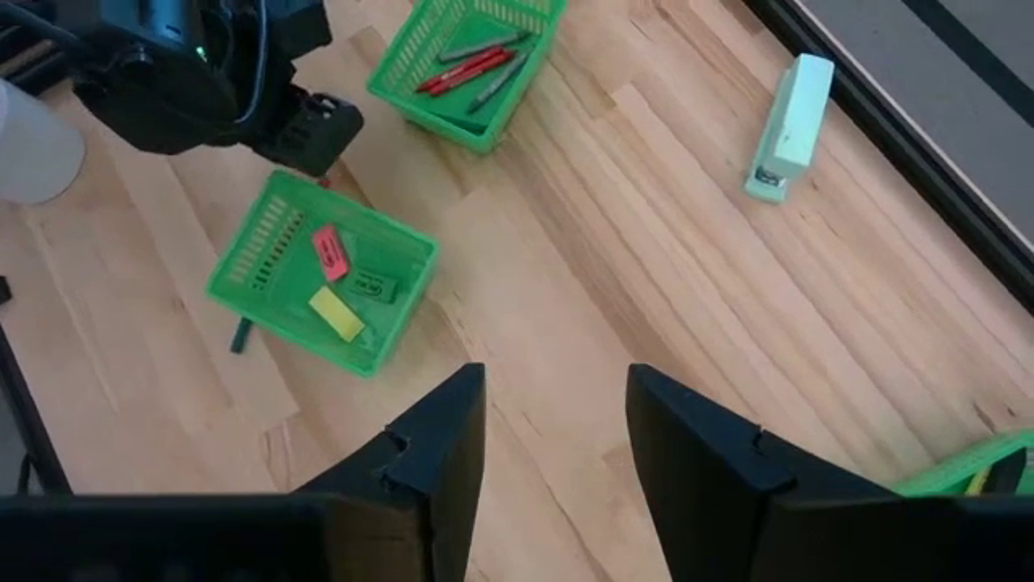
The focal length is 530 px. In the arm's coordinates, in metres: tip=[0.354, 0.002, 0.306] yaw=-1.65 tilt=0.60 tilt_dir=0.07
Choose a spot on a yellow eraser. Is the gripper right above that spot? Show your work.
Yellow eraser: at (336, 316)
Where the gripper would land: (566, 410)
Gap right in the image ≈ -0.188 m
Gap up in the image ≈ 0.077 m
Image right, in the arm's axes = (cos(yaw), sin(yaw)) = (cos(-1.65), sin(-1.65)) = (-0.079, -0.997)
Image up, in the arm's axes = (-sin(yaw), cos(yaw)) = (0.997, -0.079)
Move = gap right × image right + gap up × image up = -0.188 × (-0.079, -0.997) + 0.077 × (0.997, -0.079) = (0.092, 0.181) m
Goal = tip + move = (0.354, 0.002) + (0.092, 0.181) = (0.446, 0.183) m
Distance to move = √(0.092² + 0.181²) = 0.203 m
Lined up (within 0.02 m)? 0.203 ≥ 0.02, so no
